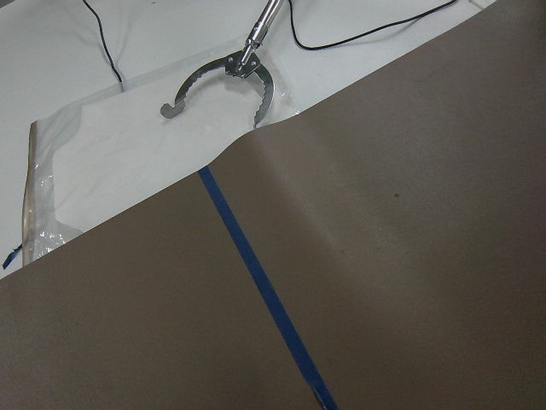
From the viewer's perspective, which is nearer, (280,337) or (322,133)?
(280,337)

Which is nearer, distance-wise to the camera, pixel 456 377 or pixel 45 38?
pixel 456 377

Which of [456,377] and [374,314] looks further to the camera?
[374,314]

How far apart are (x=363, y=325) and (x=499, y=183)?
0.145m

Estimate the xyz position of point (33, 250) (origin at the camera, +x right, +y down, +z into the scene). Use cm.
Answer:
(-28.2, 5.1, 46.6)

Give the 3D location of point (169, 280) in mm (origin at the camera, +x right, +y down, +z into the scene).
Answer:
(-81, 57, 310)

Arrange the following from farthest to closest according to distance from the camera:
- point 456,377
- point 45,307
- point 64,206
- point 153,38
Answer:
point 153,38 > point 64,206 > point 45,307 > point 456,377

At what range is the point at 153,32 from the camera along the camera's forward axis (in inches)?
25.03

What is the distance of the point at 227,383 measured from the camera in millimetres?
266

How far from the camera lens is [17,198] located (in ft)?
1.736

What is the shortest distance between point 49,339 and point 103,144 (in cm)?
29.4

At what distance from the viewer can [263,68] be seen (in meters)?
0.516

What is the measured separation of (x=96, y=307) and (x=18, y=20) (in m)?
0.695

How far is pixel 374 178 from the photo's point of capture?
1.029 ft

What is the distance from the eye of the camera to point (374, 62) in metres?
0.510

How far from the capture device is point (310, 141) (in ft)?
1.125

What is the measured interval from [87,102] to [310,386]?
0.519m

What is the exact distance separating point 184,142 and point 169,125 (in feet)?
0.128

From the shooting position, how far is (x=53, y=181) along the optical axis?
51.6cm

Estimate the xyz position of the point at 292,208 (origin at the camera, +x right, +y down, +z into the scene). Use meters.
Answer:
(0.015, 0.001, 0.316)

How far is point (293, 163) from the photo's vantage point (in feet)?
1.098

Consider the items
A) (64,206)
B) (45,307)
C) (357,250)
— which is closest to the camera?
(357,250)

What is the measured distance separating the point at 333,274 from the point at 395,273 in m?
0.043
